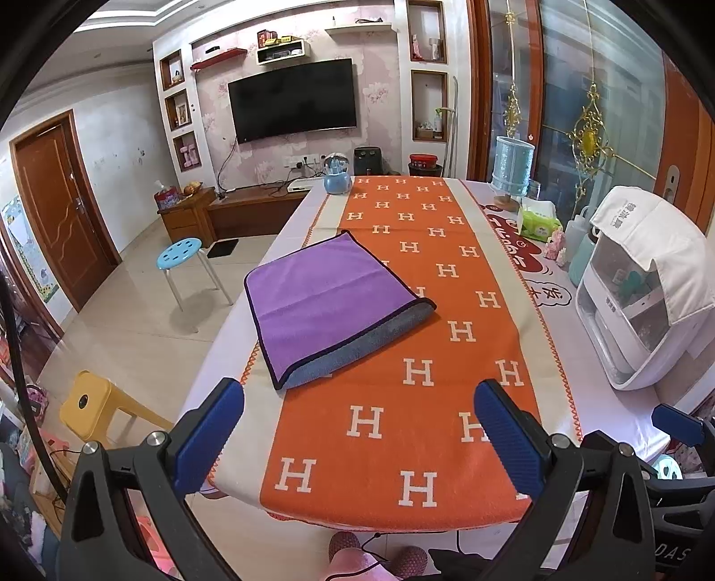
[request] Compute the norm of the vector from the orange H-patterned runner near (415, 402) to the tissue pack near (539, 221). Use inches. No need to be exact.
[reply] roughly 25 inches
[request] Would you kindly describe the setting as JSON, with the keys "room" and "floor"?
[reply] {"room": "living area in a home", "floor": "shiny, light-coloured tiles"}
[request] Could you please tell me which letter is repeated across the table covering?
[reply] The letter H
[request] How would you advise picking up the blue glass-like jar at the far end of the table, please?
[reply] Grip it gently and keep it upright
